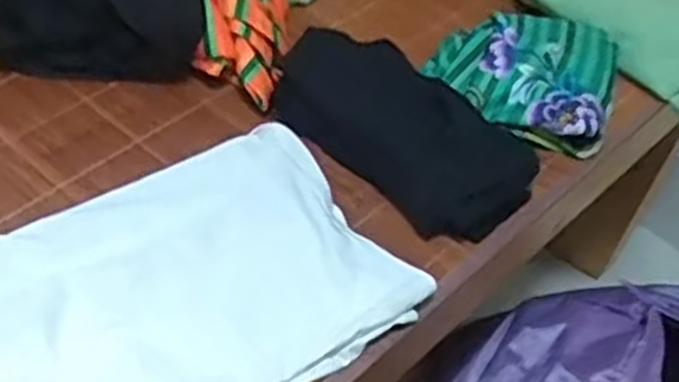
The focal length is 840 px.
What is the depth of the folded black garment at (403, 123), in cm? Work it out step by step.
Edges: (286, 53), (510, 217)
Physical size ≈ 20.2 cm
Size in the image = sqrt((510 - 286)^2 + (217 - 53)^2) = 278 px
Depth = focal length * physical size / size in the image = 840 * 20.2 / 278 = 61.0 cm
